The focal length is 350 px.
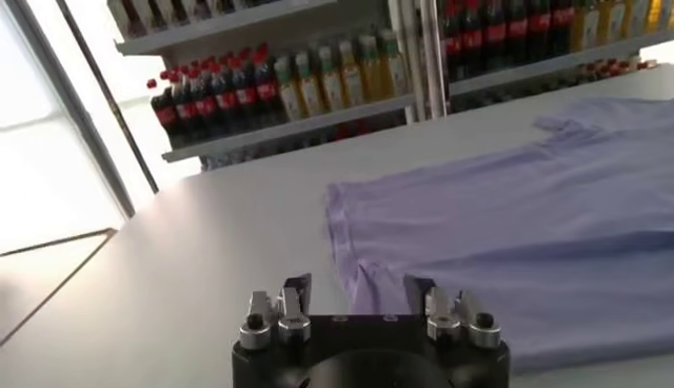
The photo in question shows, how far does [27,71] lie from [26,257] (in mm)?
1736

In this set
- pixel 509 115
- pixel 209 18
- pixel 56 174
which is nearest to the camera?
pixel 509 115

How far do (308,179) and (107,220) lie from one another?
2.089 meters

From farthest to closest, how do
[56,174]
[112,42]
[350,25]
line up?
[56,174]
[112,42]
[350,25]

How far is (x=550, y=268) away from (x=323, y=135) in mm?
1207

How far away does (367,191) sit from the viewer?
1.520 ft

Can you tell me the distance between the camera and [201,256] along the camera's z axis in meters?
0.425

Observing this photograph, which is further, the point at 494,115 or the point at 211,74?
the point at 211,74

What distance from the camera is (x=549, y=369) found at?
21.6 cm

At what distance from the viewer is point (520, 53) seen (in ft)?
3.679

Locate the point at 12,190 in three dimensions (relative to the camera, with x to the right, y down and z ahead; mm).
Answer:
(-1897, -40, 1981)

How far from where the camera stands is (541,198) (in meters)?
0.371

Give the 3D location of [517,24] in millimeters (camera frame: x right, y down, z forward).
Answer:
(559, -542, 1080)

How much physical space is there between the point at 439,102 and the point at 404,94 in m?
0.139

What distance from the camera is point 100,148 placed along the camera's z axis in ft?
6.101

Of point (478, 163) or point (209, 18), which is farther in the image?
point (209, 18)

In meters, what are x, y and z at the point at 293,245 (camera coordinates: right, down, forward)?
(-0.055, 0.056, 0.405)

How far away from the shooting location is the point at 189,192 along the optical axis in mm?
616

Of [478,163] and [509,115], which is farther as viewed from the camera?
[509,115]

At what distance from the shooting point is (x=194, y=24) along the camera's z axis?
1.047m

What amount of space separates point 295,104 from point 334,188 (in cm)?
76.1

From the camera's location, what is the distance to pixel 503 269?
293mm

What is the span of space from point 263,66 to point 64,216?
181.1 centimetres
